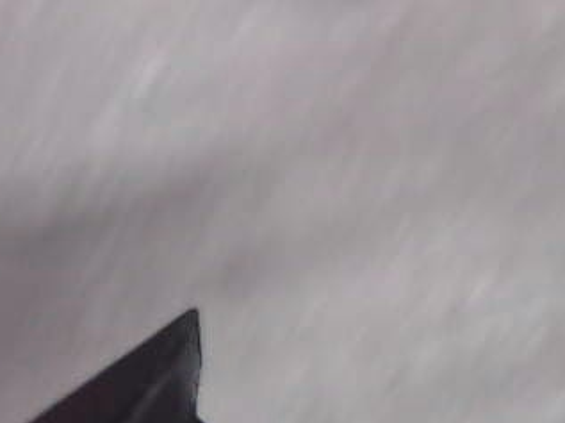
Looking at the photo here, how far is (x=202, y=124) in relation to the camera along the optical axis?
27.1 cm

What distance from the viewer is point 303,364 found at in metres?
0.262

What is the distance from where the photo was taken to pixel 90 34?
27.1 centimetres

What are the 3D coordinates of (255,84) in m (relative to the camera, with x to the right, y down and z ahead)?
(-0.009, -0.043, 0.277)

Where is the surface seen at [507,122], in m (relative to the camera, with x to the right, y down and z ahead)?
(0.083, -0.033, 0.291)

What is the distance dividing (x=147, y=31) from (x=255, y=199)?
0.219ft

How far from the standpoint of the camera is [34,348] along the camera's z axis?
24.9cm

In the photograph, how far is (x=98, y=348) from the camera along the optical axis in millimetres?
252

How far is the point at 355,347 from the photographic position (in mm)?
265

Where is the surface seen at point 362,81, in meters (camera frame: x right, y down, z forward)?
(0.028, -0.046, 0.284)

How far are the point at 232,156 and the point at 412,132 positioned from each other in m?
0.064

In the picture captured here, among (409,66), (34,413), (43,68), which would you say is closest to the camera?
(34,413)

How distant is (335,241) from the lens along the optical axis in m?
0.271

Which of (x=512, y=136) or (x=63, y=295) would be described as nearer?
(x=63, y=295)

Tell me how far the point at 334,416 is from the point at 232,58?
0.122 metres

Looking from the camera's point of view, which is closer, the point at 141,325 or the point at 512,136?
the point at 141,325

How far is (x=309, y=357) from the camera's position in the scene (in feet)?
0.860

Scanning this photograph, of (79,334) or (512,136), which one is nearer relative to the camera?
(79,334)

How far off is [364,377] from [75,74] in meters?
0.134

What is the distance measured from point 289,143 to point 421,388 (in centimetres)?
9.2

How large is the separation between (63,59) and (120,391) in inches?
7.26

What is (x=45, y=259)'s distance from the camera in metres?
0.254

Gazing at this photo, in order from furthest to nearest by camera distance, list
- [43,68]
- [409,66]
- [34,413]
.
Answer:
[409,66], [43,68], [34,413]
